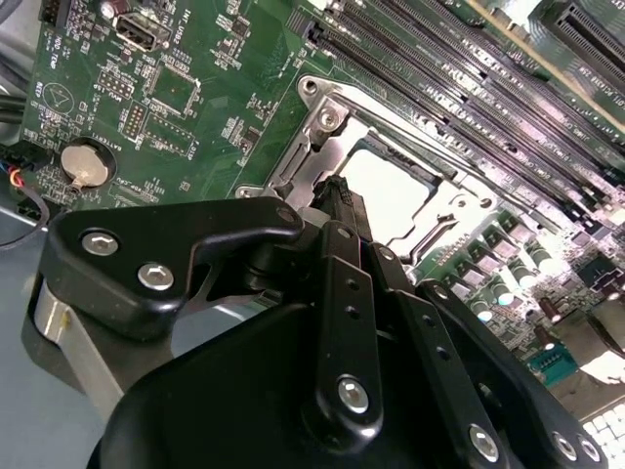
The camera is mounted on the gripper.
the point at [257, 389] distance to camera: 6.7 cm
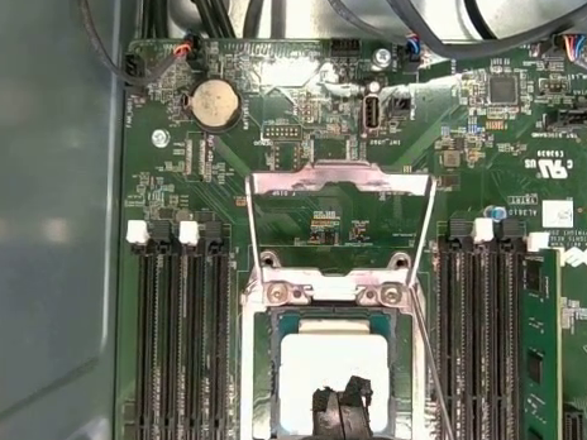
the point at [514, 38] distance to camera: 20.4 cm
